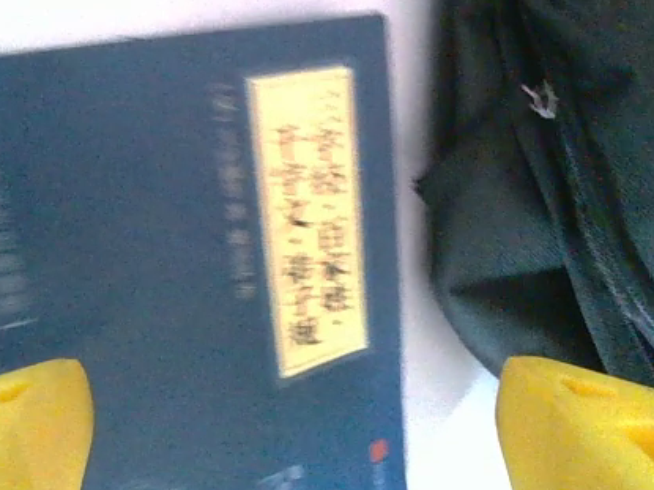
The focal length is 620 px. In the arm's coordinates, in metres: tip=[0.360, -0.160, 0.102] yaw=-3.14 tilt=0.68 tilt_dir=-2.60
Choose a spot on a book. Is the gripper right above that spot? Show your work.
Book: at (161, 211)
Where the gripper would land: (122, 272)
Error right in the picture ≈ 0.010 m
Error up in the picture ≈ 0.014 m
Picture right, in the arm's axes = (cos(yaw), sin(yaw)) = (cos(-3.14), sin(-3.14)) = (-1.000, -0.002)
Picture up, in the arm's axes = (-sin(yaw), cos(yaw)) = (0.002, -1.000)
Move = error right * picture right + error up * picture up = 0.010 * (-1.000, -0.002) + 0.014 * (0.002, -1.000) = (-0.010, -0.014) m
Target = tip + move = (0.360, -0.160) + (-0.010, -0.014) = (0.350, -0.174) m
Distance to move = sqrt((-0.010)^2 + (-0.014)^2) = 0.017 m
Lined up (within 0.02 m)? 0.017 < 0.02, so yes
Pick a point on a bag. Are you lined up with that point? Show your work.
Bag: at (602, 188)
Where the gripper would land: (122, 272)
Error right in the picture ≈ 0.138 m
Error up in the picture ≈ 0.012 m
Picture right, in the arm's axes = (cos(yaw), sin(yaw)) = (cos(-3.14), sin(-3.14)) = (-1.000, -0.002)
Picture up, in the arm's axes = (-sin(yaw), cos(yaw)) = (0.002, -1.000)
Move = error right * picture right + error up * picture up = 0.138 * (-1.000, -0.002) + 0.012 * (0.002, -1.000) = (-0.138, -0.012) m
Target = tip + move = (0.360, -0.160) + (-0.138, -0.012) = (0.222, -0.172) m
Distance to move = sqrt((-0.138)^2 + (-0.012)^2) = 0.139 m
Lined up (within 0.02 m)? 0.139 >= 0.02, so no
